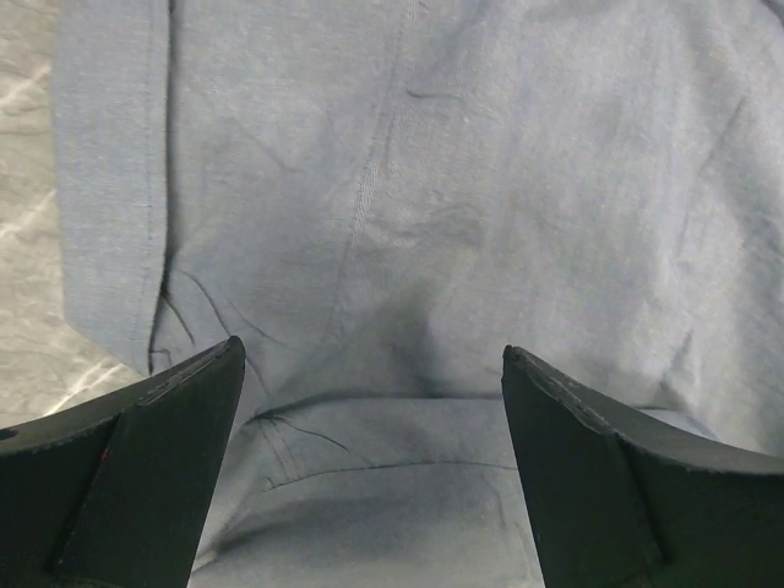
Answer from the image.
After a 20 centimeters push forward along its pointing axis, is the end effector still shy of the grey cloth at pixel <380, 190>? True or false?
false
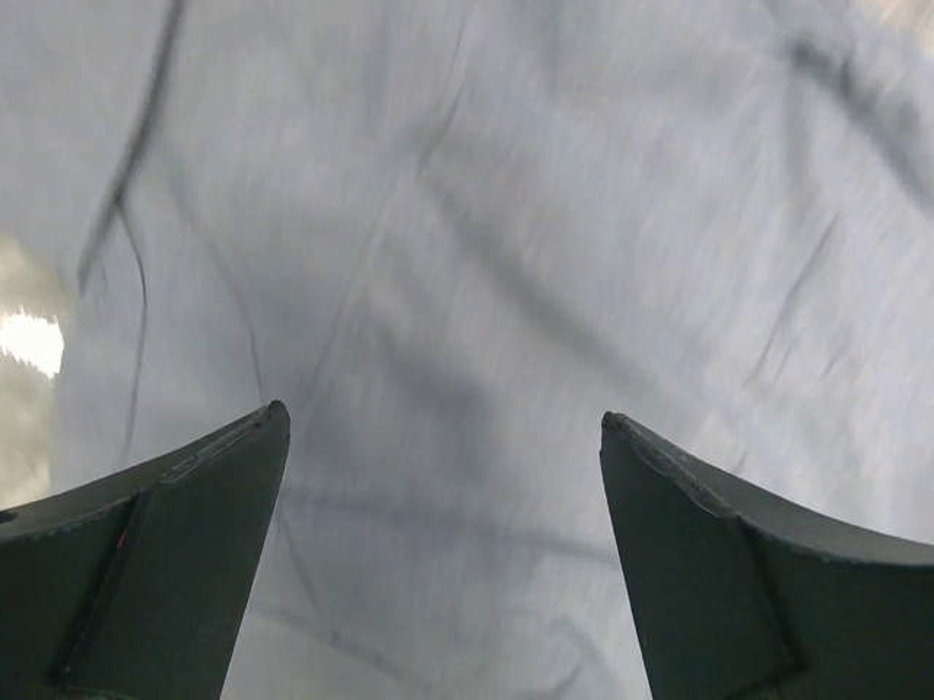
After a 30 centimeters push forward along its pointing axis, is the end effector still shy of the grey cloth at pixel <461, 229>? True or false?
false
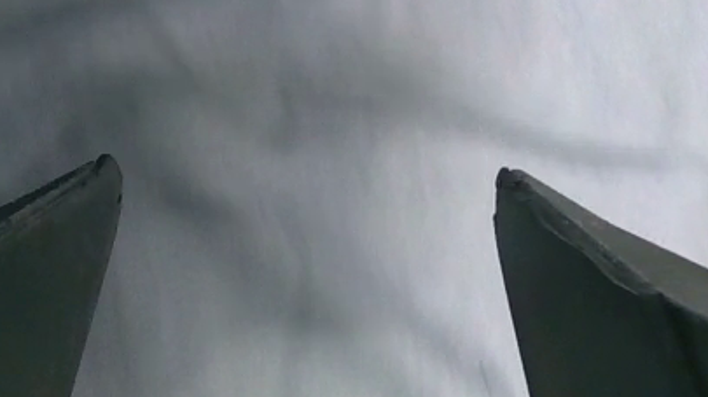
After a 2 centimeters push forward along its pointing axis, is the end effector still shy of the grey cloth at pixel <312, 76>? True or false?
true
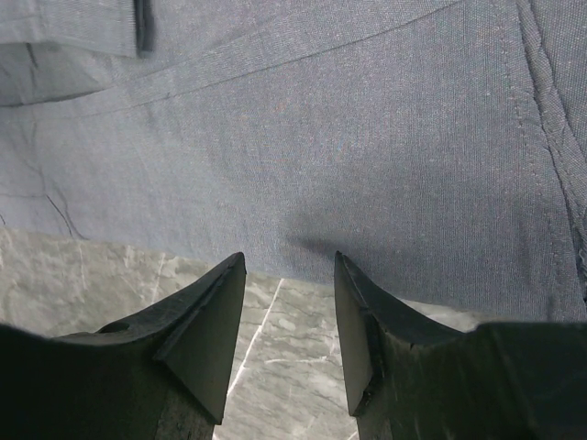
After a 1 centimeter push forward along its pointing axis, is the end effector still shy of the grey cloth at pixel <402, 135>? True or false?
true
